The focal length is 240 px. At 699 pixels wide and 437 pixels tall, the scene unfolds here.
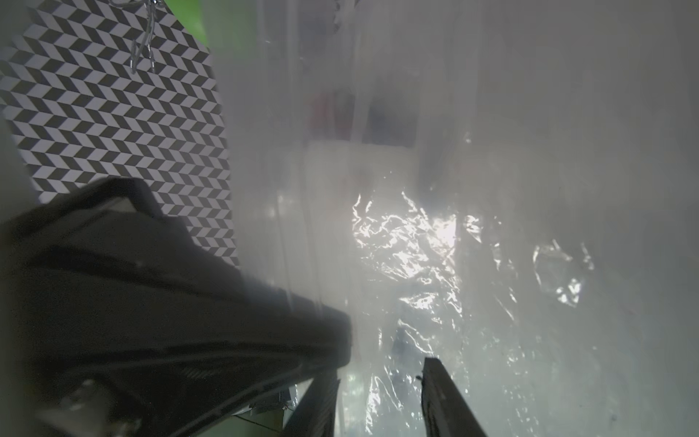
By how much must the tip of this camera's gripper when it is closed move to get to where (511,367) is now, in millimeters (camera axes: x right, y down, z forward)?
(87, 27, 47)

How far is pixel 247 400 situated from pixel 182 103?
0.606m

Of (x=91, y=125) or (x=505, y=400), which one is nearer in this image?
(x=505, y=400)

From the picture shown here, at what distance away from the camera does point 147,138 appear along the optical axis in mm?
501

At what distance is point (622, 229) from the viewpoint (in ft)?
0.331

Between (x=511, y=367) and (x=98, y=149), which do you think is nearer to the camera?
(x=511, y=367)

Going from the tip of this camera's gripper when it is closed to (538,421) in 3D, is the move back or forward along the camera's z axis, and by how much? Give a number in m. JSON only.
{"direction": "forward", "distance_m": 0.033}

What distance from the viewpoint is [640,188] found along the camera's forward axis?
9.6 cm

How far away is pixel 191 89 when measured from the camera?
508 mm

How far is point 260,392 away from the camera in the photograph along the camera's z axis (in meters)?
0.080

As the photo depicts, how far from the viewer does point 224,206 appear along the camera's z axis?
0.577 m

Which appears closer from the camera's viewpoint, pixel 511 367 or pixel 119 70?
pixel 511 367

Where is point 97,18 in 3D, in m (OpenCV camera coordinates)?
(-0.446, -0.334, 0.429)

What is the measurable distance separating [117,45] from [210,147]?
210 millimetres

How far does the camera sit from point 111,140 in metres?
0.478

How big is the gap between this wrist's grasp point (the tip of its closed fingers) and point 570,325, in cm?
10.2

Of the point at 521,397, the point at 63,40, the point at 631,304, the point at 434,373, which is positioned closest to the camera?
the point at 434,373

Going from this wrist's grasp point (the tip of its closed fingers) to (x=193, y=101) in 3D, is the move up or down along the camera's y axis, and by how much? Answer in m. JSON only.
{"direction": "up", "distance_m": 0.289}

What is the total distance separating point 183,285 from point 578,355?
0.166 meters

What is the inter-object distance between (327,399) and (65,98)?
67.2 cm

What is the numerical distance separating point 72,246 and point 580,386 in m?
0.198

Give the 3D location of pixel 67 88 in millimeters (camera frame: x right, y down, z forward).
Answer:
(-506, -222, 435)

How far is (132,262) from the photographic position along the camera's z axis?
0.070m

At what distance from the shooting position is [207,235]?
0.589m

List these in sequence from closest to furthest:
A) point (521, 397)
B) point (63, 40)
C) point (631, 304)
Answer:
1. point (631, 304)
2. point (521, 397)
3. point (63, 40)

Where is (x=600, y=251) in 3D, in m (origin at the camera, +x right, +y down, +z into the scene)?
(0.109, 0.012, 0.107)
